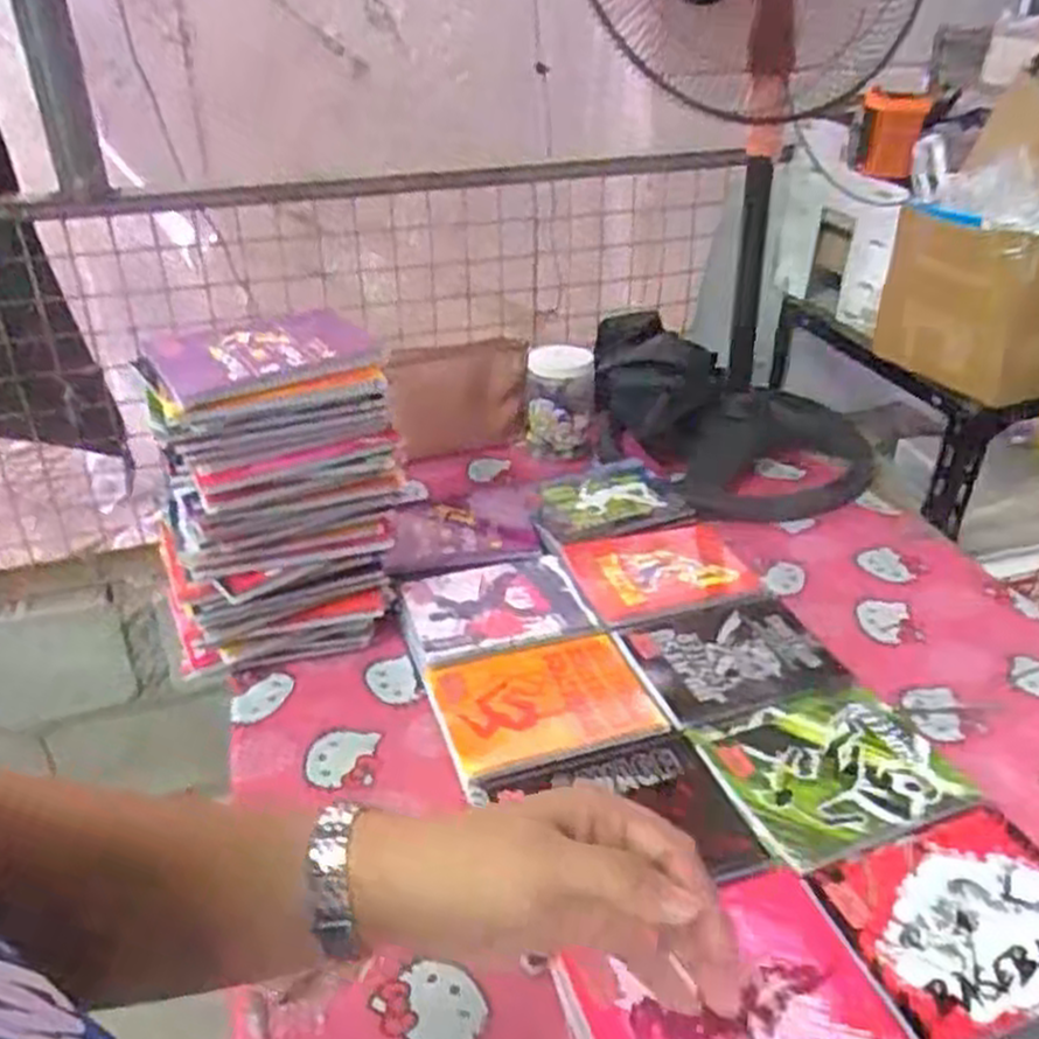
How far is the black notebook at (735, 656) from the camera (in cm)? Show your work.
Opposite edges: (620, 633), (851, 681)
Actual size ≈ 24.4 cm
Size in the image = √((851 − 620)² + (681 − 633)²) = 236 px
Focal length ≈ 930 px
Distance = focal length × actual size / size in the image = 930 × 24.4 / 236 = 96.2 cm
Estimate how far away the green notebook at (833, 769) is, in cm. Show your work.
Opposite edges: (687, 732), (979, 800)
Actual size ≈ 26.8 cm
Size in the image = √((979 − 687)² + (800 − 732)²) = 300 px
Distance = focal length × actual size / size in the image = 930 × 26.8 / 300 = 83.1 cm
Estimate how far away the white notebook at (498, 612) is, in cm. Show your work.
Opposite edges: (402, 628), (576, 589)
Actual size ≈ 19.9 cm
Size in the image = √((576 − 402)² + (628 − 589)²) = 178 px
Distance = focal length × actual size / size in the image = 930 × 19.9 / 178 = 104.0 cm
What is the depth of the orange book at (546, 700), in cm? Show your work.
Opposite edges: (442, 734), (639, 678)
Actual size ≈ 20.3 cm
Size in the image = √((639 − 442)² + (734 − 678)²) = 205 px
Distance = focal length × actual size / size in the image = 930 × 20.3 / 205 = 92.1 cm
